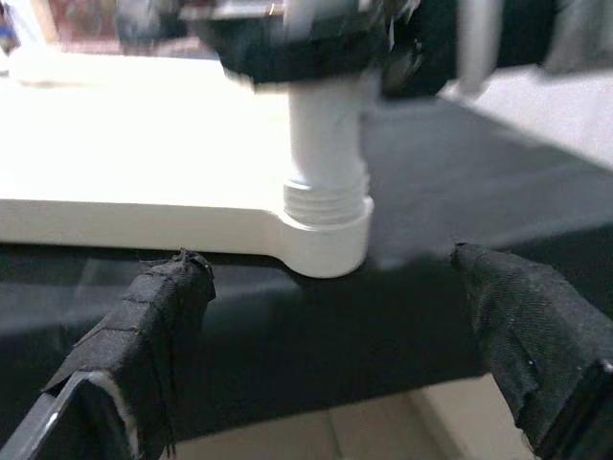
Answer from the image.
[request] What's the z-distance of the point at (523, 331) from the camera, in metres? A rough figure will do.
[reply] Its depth is about 0.07 metres.
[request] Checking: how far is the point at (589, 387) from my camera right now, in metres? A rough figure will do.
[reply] Looks like 0.06 metres.
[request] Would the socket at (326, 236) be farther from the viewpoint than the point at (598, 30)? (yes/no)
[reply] yes
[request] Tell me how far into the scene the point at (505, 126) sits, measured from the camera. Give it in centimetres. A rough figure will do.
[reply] I'd estimate 46 centimetres.
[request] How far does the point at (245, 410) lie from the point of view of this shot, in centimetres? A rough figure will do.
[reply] Around 24 centimetres.
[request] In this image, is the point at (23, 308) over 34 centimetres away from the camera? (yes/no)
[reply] no
